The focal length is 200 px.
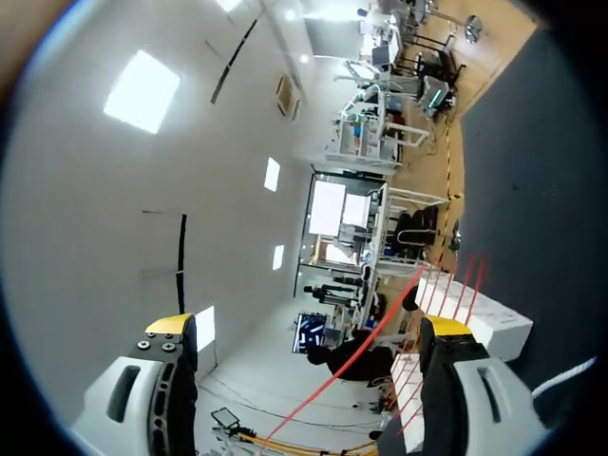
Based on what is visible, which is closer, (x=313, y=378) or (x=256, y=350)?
(x=313, y=378)

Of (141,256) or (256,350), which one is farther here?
(256,350)

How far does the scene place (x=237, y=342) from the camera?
3297 mm

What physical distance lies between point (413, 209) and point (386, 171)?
184.9cm

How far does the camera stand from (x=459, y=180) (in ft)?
4.91

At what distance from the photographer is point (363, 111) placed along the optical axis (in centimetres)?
427.7

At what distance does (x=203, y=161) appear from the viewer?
1.91m

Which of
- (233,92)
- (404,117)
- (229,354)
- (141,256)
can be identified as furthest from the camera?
(404,117)

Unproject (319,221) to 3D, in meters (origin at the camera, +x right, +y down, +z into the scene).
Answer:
(0.123, -0.122, 2.298)

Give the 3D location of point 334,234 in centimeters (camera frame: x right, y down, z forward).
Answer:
(30.1, 2.0, 231.8)

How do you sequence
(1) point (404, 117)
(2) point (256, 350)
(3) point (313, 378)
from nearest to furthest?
(3) point (313, 378) → (2) point (256, 350) → (1) point (404, 117)

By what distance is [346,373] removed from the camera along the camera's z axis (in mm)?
1500

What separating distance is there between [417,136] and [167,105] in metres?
3.59

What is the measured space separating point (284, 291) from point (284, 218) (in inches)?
94.41

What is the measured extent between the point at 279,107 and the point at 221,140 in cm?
187.7

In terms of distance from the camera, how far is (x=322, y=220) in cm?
229.6

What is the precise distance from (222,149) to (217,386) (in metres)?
3.28

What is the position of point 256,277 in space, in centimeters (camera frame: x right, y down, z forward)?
(-106.7, 91.4, 386.9)

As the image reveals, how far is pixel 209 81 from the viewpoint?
4.951 ft

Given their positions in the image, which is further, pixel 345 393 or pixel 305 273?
pixel 305 273

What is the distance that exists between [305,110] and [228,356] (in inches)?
234.16

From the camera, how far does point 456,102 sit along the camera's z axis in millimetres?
1353

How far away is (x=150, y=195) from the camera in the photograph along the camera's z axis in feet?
4.26
